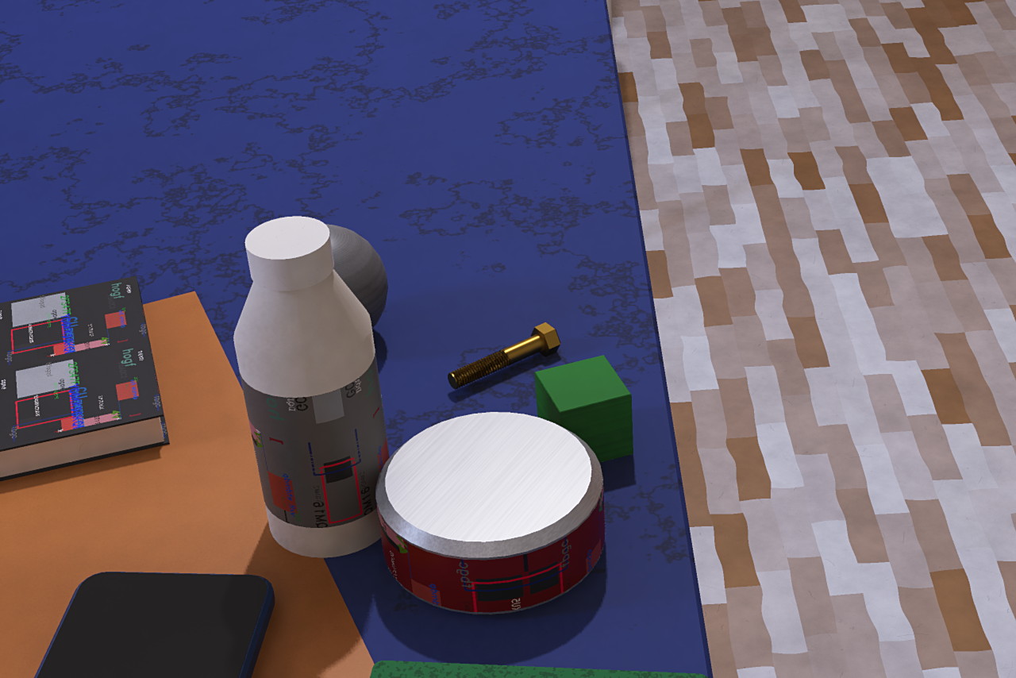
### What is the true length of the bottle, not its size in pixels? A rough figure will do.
0.13 metres

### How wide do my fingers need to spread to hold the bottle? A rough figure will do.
0.05 metres

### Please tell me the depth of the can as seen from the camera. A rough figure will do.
0.59 metres

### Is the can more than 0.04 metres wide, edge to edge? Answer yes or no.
yes

